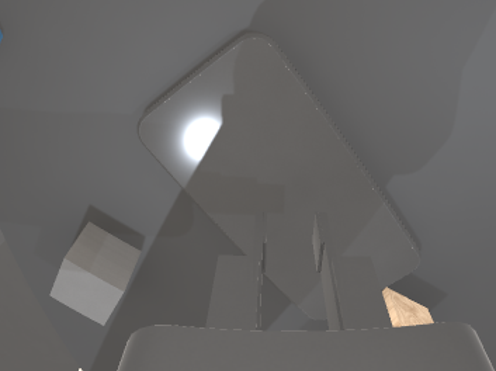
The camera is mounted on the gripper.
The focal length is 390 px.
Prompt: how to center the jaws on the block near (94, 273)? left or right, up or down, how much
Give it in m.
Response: Slide 0.089 m left and 0.029 m down.

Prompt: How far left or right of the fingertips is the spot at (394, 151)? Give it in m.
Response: Just about 0.049 m right.

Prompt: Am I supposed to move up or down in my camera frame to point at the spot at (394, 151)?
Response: Move up in the image.

